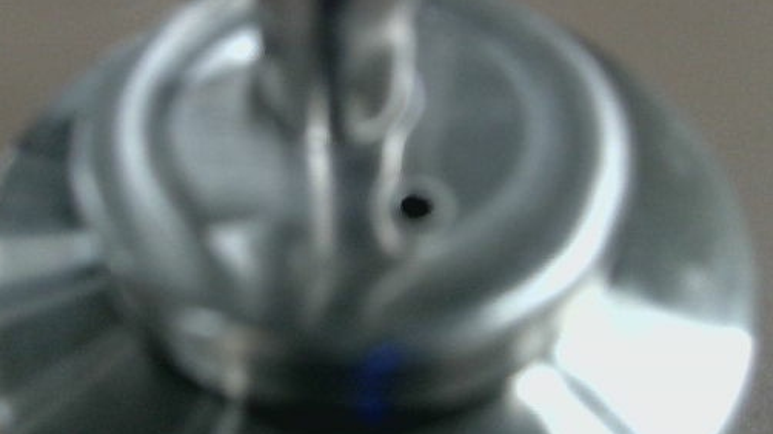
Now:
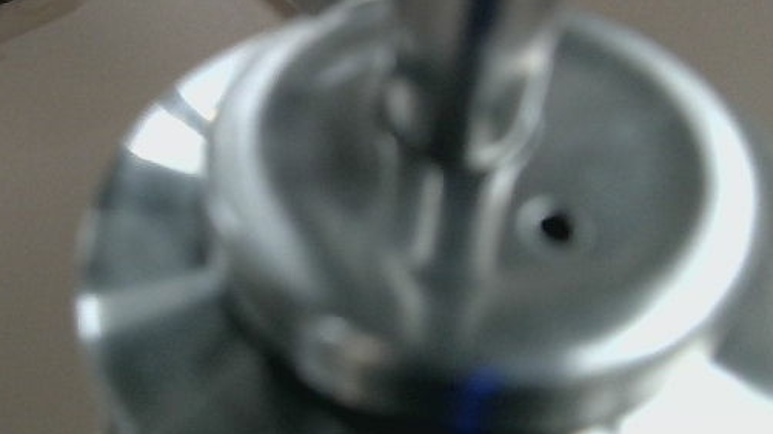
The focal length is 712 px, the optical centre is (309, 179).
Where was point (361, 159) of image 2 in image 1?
moved
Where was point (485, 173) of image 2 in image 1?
moved
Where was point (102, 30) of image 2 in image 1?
out of view
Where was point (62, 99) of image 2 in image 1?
out of view
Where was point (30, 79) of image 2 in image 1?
out of view
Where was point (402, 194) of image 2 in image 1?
moved
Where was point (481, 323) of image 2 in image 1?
moved
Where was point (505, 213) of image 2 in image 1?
moved
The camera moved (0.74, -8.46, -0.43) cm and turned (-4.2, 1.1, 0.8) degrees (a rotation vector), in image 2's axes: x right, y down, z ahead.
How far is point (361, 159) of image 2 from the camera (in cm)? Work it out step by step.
Same point in image 1: it moved, so can't triangulate
Estimated depth ≈ 11.7 cm
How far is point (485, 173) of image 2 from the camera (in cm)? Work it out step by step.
Same point in image 1: it moved, so can't triangulate
Estimated depth ≈ 11.4 cm
